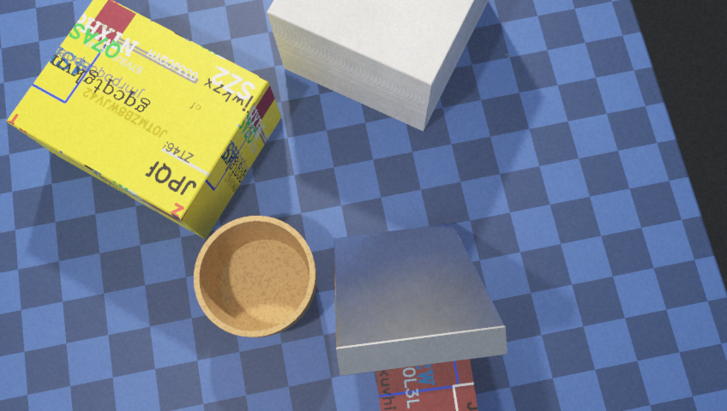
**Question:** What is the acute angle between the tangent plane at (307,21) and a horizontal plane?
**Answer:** Approximately 0°.

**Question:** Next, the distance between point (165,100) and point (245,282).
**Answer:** Approximately 11.6cm.

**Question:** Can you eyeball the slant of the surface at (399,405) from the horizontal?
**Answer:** Approximately 0°.

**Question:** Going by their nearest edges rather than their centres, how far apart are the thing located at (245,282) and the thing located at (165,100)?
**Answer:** Approximately 1.3cm.

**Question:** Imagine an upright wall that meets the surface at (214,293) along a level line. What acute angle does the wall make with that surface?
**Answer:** Approximately 9°.

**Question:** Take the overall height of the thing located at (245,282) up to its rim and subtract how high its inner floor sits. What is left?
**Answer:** Approximately 3.5cm.

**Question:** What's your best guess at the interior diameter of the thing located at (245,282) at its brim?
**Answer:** Approximately 6.1cm.

